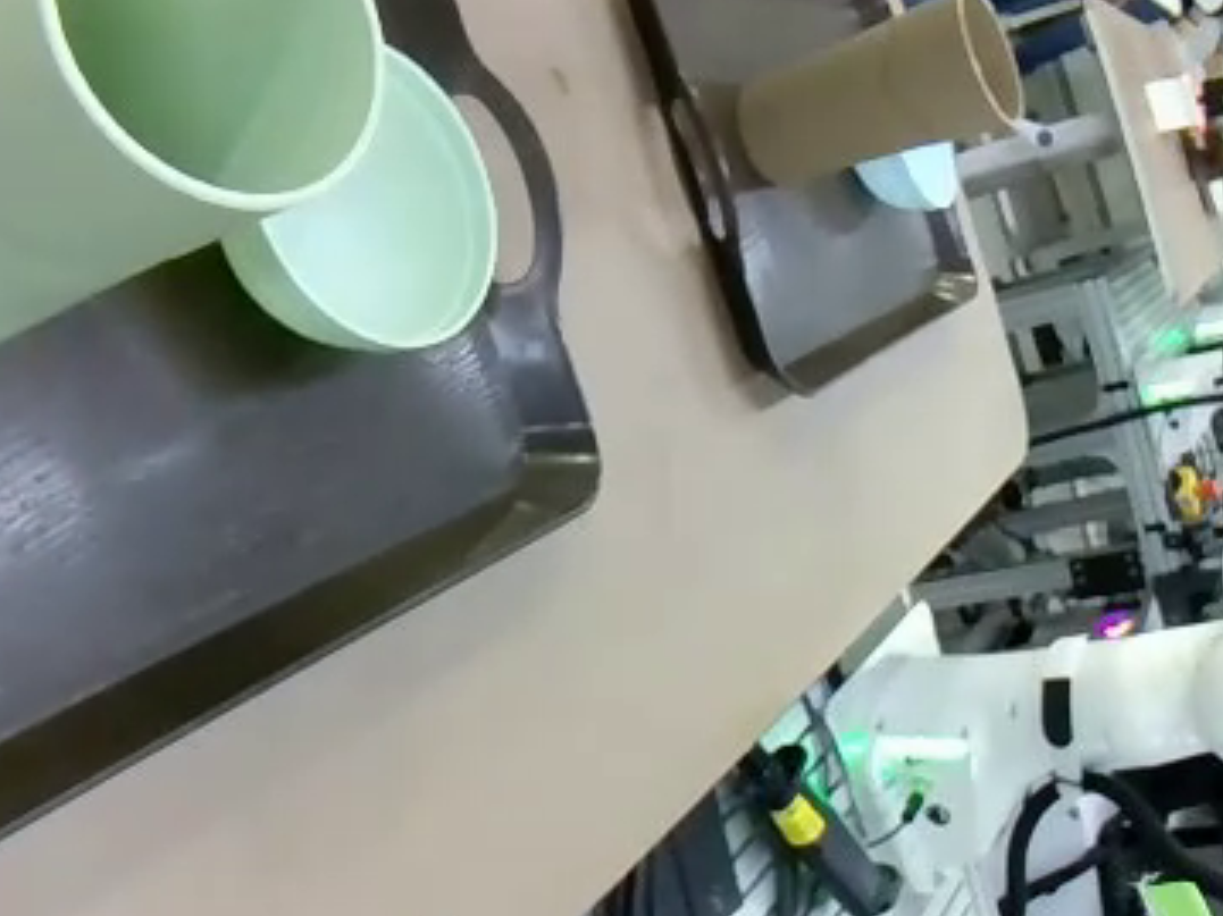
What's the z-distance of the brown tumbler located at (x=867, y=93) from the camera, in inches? 27 in.
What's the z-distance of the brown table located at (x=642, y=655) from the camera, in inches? 23 in.
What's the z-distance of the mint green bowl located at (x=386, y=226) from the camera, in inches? 17 in.
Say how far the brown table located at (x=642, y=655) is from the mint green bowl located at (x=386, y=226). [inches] 9 in.
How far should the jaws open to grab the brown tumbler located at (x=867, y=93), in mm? 74 mm.
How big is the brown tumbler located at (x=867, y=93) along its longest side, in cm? 17 cm.
